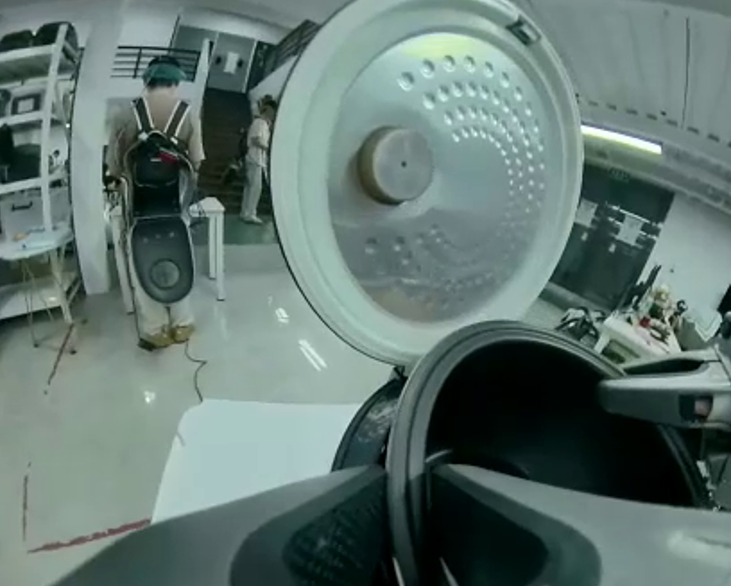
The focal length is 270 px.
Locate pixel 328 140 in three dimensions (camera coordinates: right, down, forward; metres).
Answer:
(-0.018, -0.071, 0.121)

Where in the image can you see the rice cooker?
(357,429)

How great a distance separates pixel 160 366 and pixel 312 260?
174.2 centimetres

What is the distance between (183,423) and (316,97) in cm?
42.0

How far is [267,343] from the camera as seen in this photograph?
5.812ft

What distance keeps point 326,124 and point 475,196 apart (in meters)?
0.11

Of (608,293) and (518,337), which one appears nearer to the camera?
(518,337)

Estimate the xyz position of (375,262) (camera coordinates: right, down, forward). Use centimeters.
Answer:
(0.6, -1.8, 16.3)

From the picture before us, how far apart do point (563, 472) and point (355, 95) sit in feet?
0.93

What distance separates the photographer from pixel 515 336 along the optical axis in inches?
6.04

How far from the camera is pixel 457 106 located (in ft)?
0.48

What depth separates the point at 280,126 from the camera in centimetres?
10.5

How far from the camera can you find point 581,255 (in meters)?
3.63

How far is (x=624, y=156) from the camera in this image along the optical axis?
2.70 metres

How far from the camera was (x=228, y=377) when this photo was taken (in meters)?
1.41

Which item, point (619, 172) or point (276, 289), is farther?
point (619, 172)

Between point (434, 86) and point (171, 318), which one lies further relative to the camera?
point (171, 318)

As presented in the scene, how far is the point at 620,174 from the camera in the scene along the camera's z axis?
301.3 centimetres
